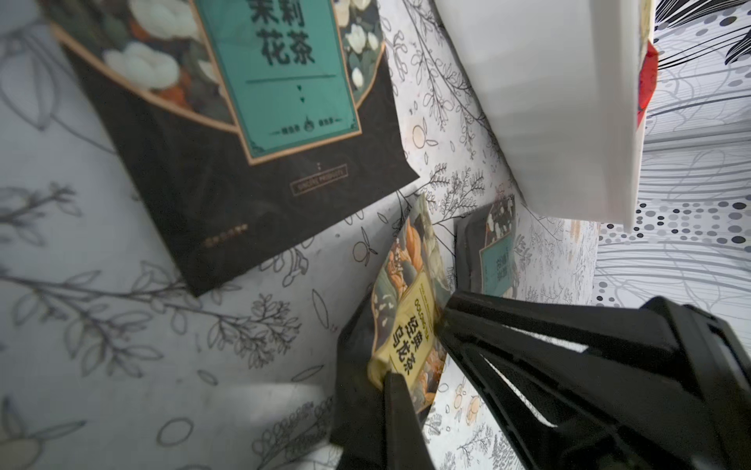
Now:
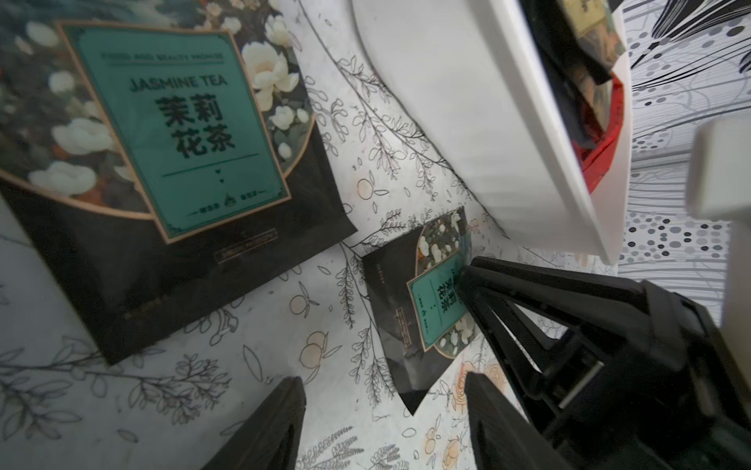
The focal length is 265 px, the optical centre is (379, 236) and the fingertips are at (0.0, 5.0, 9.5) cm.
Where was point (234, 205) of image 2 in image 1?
[312, 130]
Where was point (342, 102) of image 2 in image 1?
[403, 35]
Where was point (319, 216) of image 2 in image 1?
[385, 158]
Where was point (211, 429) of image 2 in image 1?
[283, 374]
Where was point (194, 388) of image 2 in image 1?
[268, 331]
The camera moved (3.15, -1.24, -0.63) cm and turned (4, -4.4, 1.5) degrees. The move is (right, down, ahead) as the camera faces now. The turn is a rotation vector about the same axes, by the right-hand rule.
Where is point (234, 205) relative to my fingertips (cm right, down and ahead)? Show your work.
Same point in image 1: (312, 130)
Lens distortion: small
With the camera's turn undone = (312, 130) rotated by (-4, 4.4, -1.5) degrees = (332, 154)
Shift in x = 332 - 234 = 98 px
Pixels from centre = 332 - 379 = -47 px
Depth = (focal length · move right - pixels from centre · move ahead) / shift = (265 · 3.15 - (-47) · (-0.63)) / 98 = (834.75 - 29.61) / 98 = 805.14 / 98 = 8.2 cm
Right of the camera = (x - centre x) · depth / focal length = (234 - 379) · 8.2 / 265 = -4.5 cm
Down from the camera = (y - centre y) · depth / focal length = (205 - 236) · 8.2 / 265 = -1.0 cm
From the fingertips = (right, down, depth) - fingertips = (-4.5, -1.0, 8.2) - (0.0, 5.0, 9.5) = (-4.5, -6.0, -1.3) cm
If I closed now, would that point be between the fingertips? no
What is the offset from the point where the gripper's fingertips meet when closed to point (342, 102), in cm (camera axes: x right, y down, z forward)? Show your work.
Same point in image 1: (403, 35)
Lens distortion: small
With the camera's turn undone = (403, 35) rotated by (-4, 4.4, -1.5) degrees = (417, 60)
Shift in x = 417 - 342 = 75 px
Pixels from centre = 417 - 379 = 38 px
Depth = (focal length · move right - pixels from centre · move ahead) / shift = (265 · 3.15 - 38 · (-0.63)) / 75 = (834.75 - (-23.94)) / 75 = 858.69 / 75 = 11.4 cm
Right of the camera ≈ -1.6 cm
Down from the camera ≈ -5.5 cm
From the fingertips = (right, down, depth) - fingertips = (-1.6, -5.5, 11.4) - (0.0, 5.0, 9.5) = (-1.6, -10.5, 1.9) cm
If I closed now, would that point be between the fingertips? no
